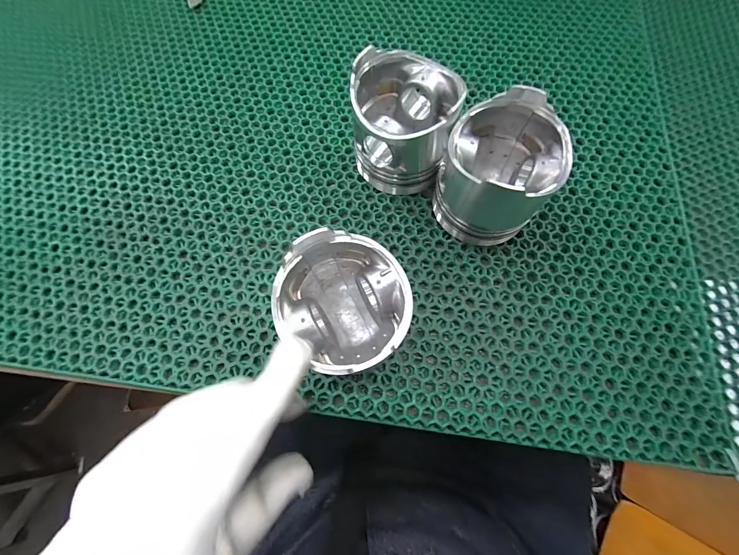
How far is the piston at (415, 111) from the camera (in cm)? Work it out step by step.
Edge pixels: (404, 50), (404, 195)
Actual size ~ 13.2 cm
Apparent size = 195 - 50 = 145 px
Focal length ~ 310 px
Distance = focal length * actual size / apparent size = 310 * 13.2 / 145 = 28.2 cm
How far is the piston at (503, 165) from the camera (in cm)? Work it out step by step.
Edge pixels: (552, 107), (440, 225)
Actual size ~ 13.7 cm
Apparent size = sqrt((552 - 440)**2 + (225 - 107)**2) = 163 px
Distance = focal length * actual size / apparent size = 310 * 13.7 / 163 = 26.1 cm
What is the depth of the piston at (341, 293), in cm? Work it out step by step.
Edge pixels: (341, 230), (341, 375)
Actual size ~ 10.6 cm
Apparent size = 375 - 230 = 145 px
Distance = focal length * actual size / apparent size = 310 * 10.6 / 145 = 22.7 cm
